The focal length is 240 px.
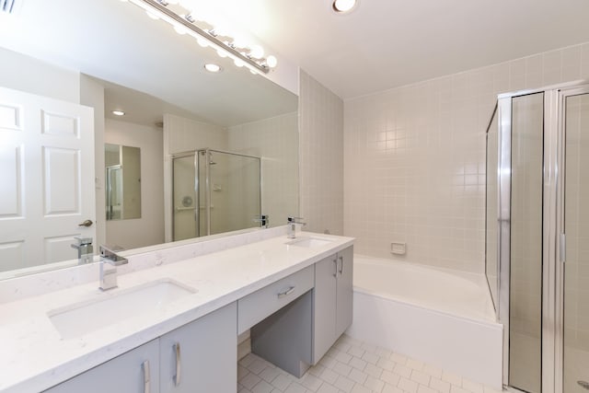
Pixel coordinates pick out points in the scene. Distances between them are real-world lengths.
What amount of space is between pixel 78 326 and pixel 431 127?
2838 mm

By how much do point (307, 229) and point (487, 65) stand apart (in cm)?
213

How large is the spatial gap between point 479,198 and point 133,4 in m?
2.78

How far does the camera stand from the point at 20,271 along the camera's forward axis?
847 millimetres

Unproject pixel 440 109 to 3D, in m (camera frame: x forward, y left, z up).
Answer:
(2.36, -1.41, 0.84)

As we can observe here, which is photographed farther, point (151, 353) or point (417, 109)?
point (417, 109)

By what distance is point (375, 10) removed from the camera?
4.87 ft

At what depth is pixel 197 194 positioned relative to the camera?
1473 mm

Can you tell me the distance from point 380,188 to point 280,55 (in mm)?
1658

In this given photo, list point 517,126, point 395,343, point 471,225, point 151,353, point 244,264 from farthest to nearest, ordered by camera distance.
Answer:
point 471,225
point 395,343
point 517,126
point 244,264
point 151,353

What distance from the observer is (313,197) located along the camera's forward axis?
2.35 meters

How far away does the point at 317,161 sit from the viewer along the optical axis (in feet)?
7.94

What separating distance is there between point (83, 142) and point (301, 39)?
4.93 feet

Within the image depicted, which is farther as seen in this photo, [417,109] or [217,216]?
[417,109]

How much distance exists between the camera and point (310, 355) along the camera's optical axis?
1.42 m

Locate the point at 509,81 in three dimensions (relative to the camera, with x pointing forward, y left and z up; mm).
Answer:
(2059, -1812, 970)

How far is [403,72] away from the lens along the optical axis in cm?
224

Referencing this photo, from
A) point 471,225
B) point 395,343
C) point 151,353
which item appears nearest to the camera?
point 151,353

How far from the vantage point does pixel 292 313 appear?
1.50 meters

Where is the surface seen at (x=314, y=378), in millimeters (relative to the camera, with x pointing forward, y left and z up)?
(1516, -123, -1131)

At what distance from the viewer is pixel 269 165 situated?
197 centimetres

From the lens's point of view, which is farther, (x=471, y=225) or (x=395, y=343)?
(x=471, y=225)

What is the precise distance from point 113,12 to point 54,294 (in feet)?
3.90
